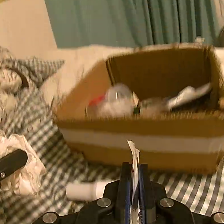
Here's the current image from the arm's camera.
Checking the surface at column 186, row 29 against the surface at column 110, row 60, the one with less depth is the surface at column 110, row 60.
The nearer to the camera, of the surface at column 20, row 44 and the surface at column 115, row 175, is the surface at column 115, row 175.
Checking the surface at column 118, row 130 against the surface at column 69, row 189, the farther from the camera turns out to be the surface at column 69, row 189.
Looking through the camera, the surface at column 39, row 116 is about 463 mm away.
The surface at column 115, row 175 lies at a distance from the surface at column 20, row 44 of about 881 mm.
